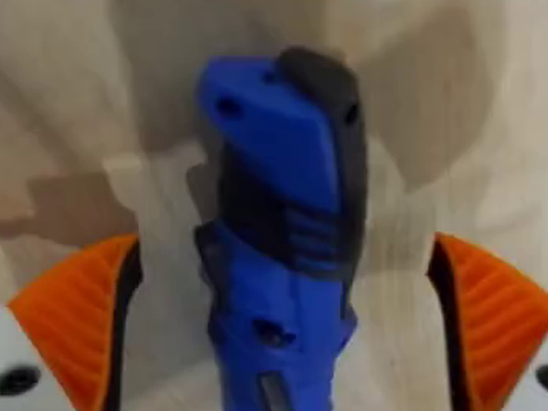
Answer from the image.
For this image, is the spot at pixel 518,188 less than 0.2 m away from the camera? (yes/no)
No.
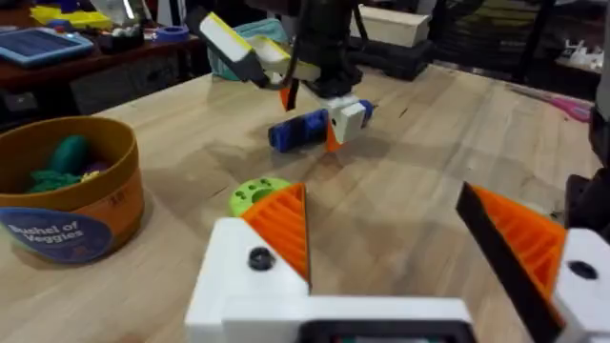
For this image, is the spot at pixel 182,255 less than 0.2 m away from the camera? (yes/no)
No.
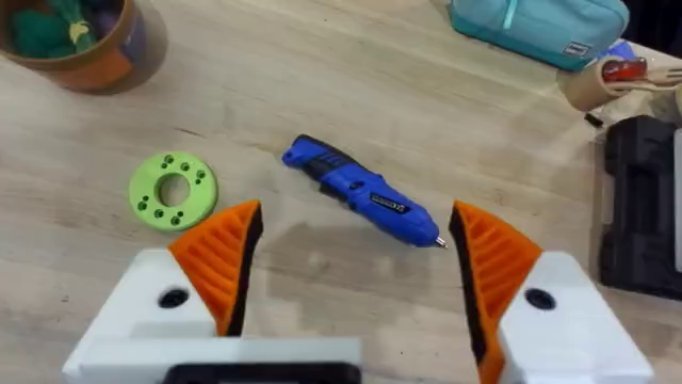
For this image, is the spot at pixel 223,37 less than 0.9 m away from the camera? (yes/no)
Yes.
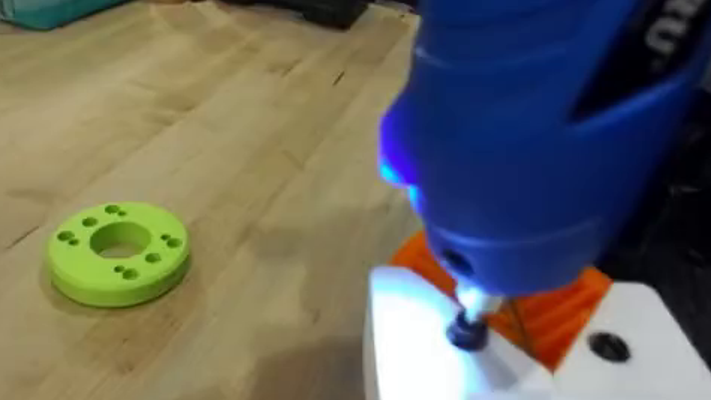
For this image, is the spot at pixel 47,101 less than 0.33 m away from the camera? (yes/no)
No.
